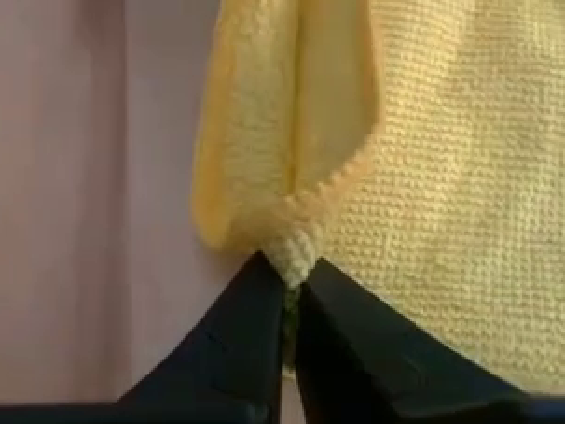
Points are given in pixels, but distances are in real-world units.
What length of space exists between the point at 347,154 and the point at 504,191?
0.109 feet

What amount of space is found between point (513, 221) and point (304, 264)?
0.170ft

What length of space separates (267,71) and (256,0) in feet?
0.052

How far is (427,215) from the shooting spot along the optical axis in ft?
0.411

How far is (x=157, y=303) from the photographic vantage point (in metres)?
0.120

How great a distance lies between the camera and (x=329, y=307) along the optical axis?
0.083m

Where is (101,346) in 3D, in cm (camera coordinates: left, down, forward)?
(3.6, 2.6, 11.7)

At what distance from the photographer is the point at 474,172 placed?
0.424ft

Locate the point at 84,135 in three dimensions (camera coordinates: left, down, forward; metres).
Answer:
(0.044, -0.017, 0.131)

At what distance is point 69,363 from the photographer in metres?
0.116

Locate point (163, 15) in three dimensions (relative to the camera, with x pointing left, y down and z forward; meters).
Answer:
(0.029, -0.047, 0.141)

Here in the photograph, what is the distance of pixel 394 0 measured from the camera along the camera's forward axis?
135mm

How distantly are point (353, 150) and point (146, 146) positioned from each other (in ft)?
0.147

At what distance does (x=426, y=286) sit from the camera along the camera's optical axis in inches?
4.79

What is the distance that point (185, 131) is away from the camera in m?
0.132

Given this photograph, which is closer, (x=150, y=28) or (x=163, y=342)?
(x=163, y=342)

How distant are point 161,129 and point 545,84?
3.32 inches

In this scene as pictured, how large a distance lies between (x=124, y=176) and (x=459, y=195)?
0.070 metres

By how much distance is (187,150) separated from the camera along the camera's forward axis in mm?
130
